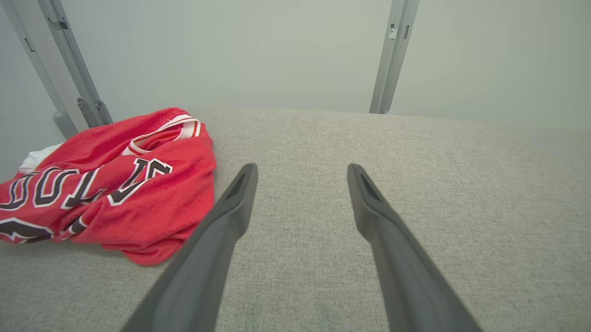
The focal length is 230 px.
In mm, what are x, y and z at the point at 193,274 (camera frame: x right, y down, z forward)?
(-28, 31, 61)

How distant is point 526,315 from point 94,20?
1046 millimetres

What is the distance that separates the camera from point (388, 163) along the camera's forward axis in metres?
0.284

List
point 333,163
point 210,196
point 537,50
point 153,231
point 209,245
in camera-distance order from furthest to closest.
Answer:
point 537,50 > point 333,163 > point 210,196 > point 153,231 > point 209,245

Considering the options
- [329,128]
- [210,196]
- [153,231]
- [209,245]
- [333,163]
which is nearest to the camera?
[209,245]

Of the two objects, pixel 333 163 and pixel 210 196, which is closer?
pixel 210 196

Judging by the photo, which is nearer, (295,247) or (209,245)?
(209,245)

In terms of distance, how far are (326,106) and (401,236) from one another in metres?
0.704

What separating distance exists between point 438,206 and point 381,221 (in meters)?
0.196

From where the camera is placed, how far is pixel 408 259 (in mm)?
61

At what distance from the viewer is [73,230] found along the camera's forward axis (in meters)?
0.169

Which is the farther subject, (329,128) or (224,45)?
(224,45)

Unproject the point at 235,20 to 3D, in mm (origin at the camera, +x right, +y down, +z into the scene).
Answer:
(-164, -387, 618)

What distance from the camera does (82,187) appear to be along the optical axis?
0.580 feet

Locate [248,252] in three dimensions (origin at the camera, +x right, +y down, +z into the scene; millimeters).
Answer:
(-39, 79, 189)

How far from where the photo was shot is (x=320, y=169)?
27.1cm

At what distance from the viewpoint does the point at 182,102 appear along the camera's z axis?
76.6cm

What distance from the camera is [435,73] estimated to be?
2.164 ft

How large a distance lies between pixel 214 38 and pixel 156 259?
0.651 metres

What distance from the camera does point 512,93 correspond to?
2.193 ft

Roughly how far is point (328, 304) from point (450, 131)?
35.5cm

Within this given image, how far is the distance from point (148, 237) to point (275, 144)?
18.9cm

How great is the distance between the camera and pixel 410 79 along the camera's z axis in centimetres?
67.7
